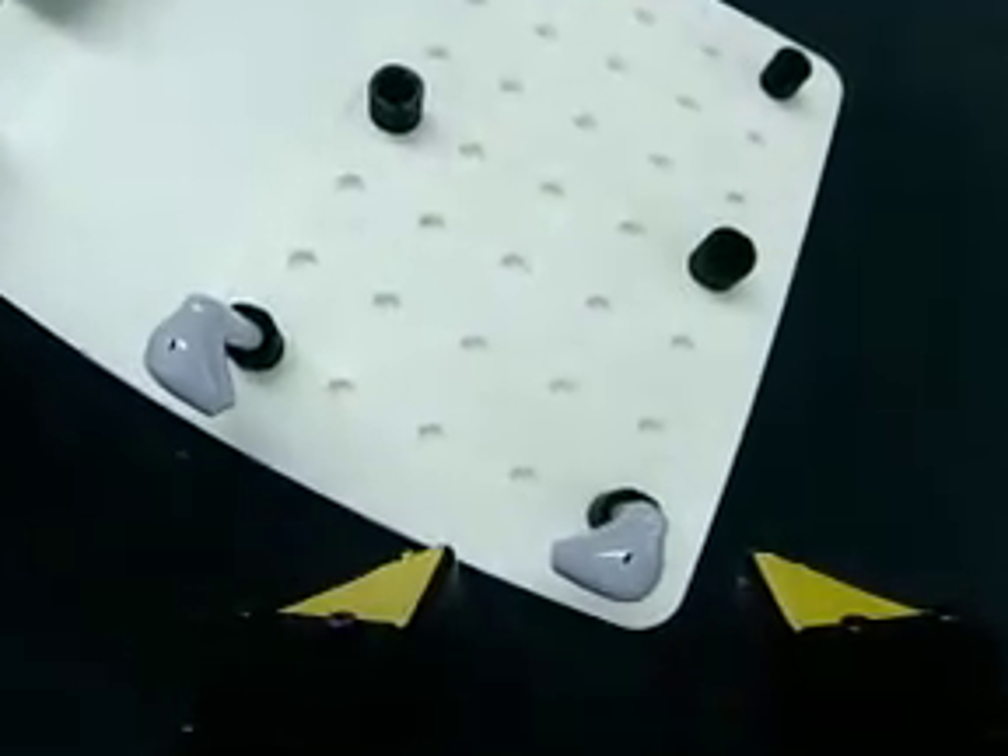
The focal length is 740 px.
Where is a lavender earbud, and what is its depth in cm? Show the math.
Position in the image: (617, 544)
Opposite edges: (581, 589), (660, 509)
Size in the image = sqrt((660 - 581)^2 + (589 - 509)^2) = 112 px
True size: about 1.8 cm
Distance = focal length * true size / size in the image = 740 * 1.8 / 112 = 11.9 cm
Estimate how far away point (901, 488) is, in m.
0.171
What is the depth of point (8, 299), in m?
0.124
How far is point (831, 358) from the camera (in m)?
0.178
